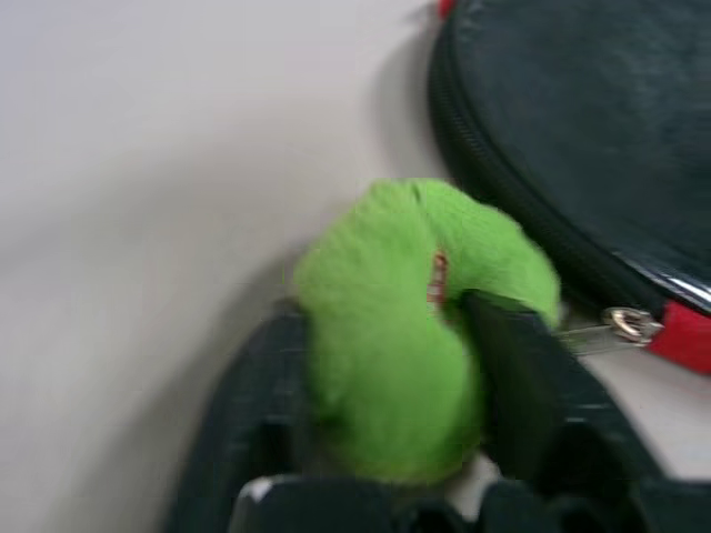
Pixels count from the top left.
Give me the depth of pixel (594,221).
~11.4 cm
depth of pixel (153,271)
~11.1 cm
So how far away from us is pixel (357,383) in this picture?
~7.7 cm
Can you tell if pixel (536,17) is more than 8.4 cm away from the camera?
yep
